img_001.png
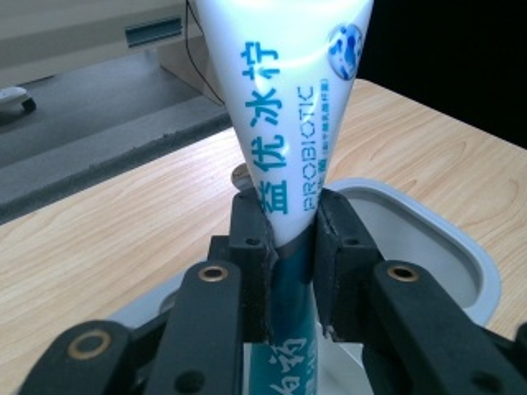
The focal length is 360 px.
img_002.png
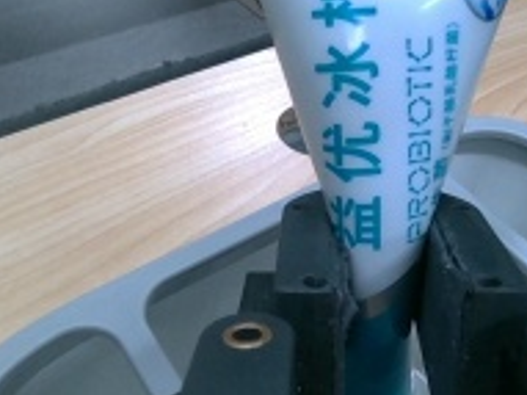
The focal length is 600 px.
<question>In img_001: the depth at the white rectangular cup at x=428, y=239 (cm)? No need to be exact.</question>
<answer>15</answer>
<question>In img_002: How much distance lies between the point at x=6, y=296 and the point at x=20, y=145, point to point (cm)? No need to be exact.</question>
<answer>10</answer>
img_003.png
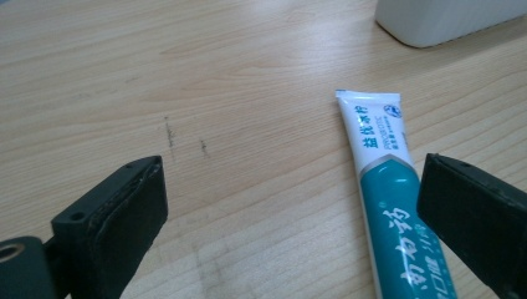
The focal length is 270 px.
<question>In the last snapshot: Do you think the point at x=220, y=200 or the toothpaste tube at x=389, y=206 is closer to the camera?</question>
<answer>toothpaste tube at x=389, y=206</answer>
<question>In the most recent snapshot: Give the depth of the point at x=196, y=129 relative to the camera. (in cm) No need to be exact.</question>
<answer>19</answer>
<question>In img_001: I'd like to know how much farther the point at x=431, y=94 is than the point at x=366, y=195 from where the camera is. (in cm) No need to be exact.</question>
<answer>90</answer>
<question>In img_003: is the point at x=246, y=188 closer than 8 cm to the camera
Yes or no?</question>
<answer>no</answer>
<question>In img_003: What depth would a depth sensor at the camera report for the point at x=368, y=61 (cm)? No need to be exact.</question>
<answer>23</answer>
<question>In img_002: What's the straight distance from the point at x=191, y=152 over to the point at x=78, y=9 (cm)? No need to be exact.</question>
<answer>147</answer>
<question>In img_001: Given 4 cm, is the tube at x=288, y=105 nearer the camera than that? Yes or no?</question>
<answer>no</answer>
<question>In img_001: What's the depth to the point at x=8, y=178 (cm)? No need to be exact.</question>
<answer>122</answer>
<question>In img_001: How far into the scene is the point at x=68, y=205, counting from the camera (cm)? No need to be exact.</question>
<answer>30</answer>
